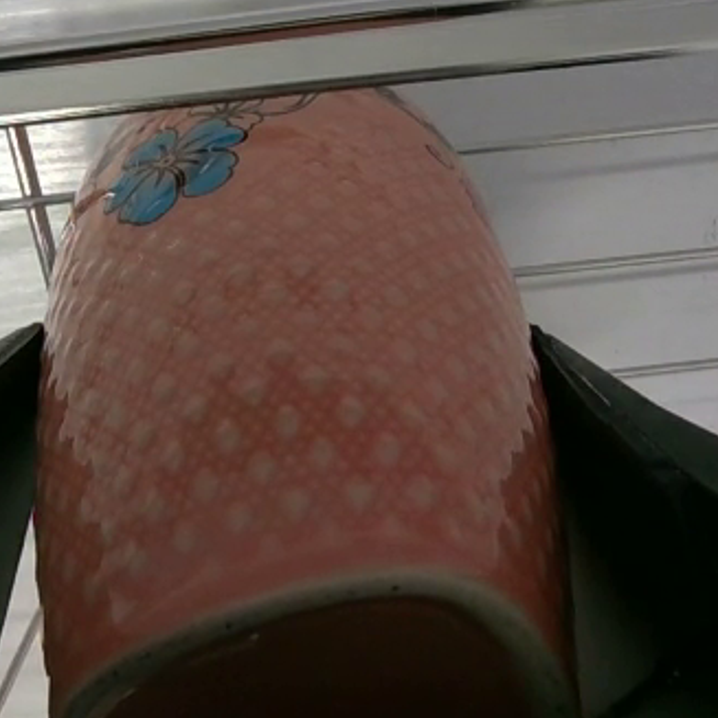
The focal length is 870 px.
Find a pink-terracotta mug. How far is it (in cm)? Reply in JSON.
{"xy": [304, 556], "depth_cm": 7.9}
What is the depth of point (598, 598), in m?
0.106
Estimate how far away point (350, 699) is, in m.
0.082
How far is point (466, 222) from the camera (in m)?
0.124
